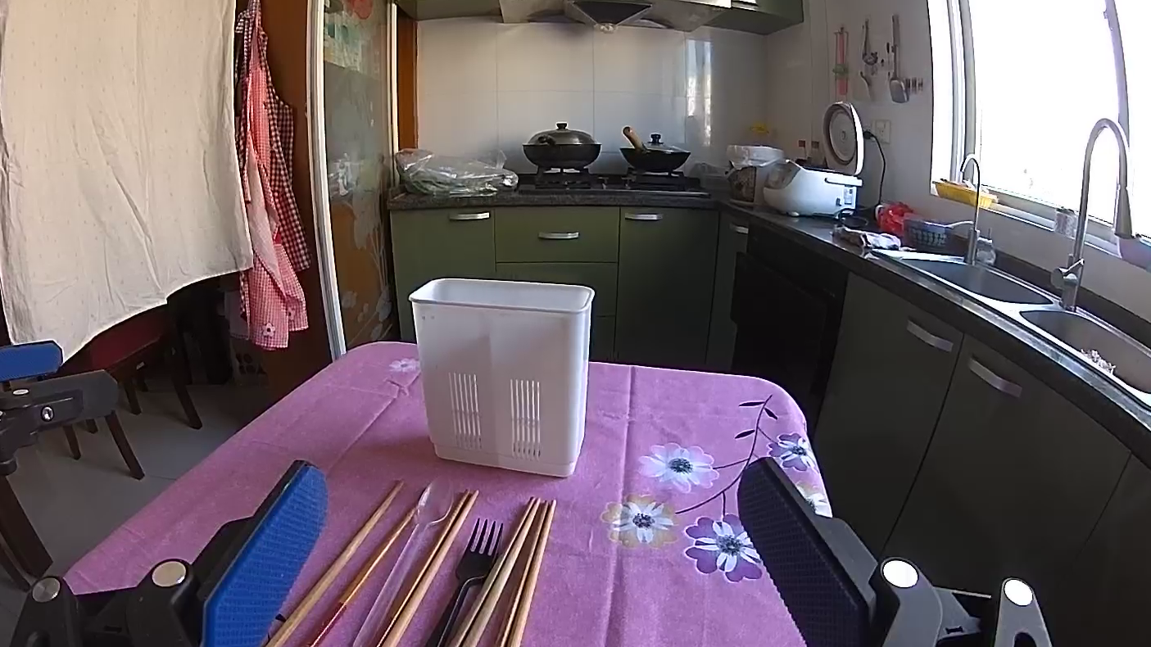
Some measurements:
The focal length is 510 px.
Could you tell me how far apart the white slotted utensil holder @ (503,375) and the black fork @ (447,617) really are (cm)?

19.3

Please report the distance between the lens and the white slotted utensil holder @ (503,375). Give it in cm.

40.4

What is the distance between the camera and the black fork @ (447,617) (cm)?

28.7

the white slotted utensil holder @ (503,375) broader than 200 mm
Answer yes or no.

no

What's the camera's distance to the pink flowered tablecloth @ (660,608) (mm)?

293

